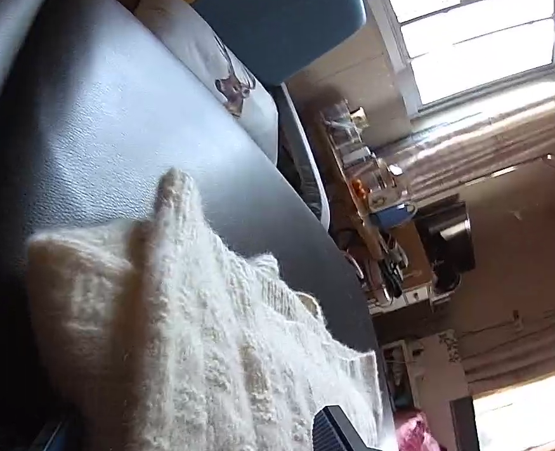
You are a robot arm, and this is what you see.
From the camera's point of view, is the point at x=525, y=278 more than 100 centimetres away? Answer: Yes.
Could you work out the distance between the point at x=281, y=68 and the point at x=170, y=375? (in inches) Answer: About 41.9 inches, straight-line.
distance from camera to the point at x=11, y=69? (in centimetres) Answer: Its depth is about 15.9 centimetres.
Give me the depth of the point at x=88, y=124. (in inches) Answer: That's 7.7 inches.
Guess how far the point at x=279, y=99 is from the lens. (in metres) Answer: The depth is 1.084 metres.
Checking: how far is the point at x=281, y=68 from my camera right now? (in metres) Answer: That's 1.044 metres.
